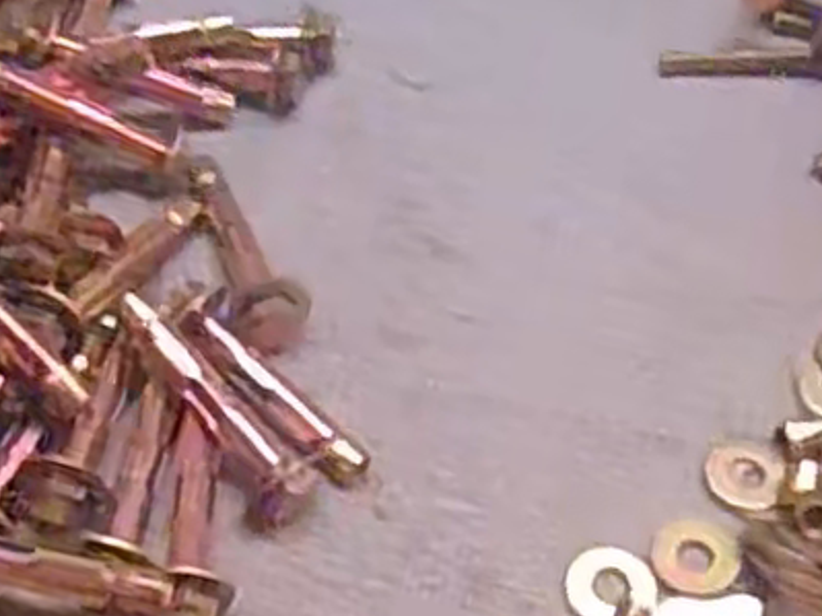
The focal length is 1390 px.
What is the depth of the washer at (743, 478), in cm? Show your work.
Edge pixels: (702, 478), (783, 478)
Real span ≈ 2.0 cm
Apparent span = 783 - 702 = 81 px
Distance from the camera = focal length · real span / apparent span = 1390 · 2.0 / 81 = 34.3 cm
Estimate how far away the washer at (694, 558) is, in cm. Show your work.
Edge pixels: (647, 559), (741, 559)
Real span ≈ 2.2 cm
Apparent span = 741 - 647 = 94 px
Distance from the camera = focal length · real span / apparent span = 1390 · 2.2 / 94 = 32.5 cm
